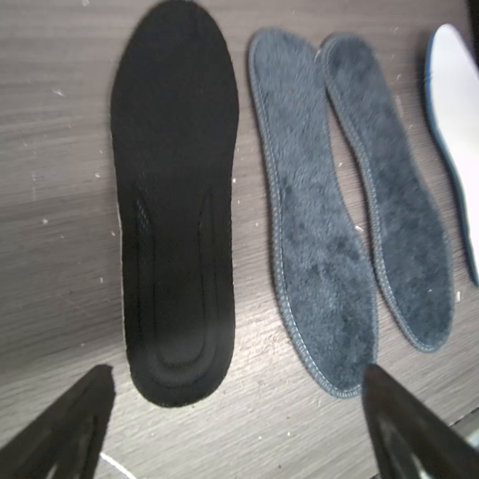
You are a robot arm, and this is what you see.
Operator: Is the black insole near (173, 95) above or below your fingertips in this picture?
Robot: Above.
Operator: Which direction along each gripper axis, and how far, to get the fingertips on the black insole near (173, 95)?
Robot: 3.6 cm left, then 8.3 cm up, then 12.5 cm forward.
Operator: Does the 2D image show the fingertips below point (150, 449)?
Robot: No.
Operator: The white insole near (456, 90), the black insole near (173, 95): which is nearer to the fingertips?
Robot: The black insole.
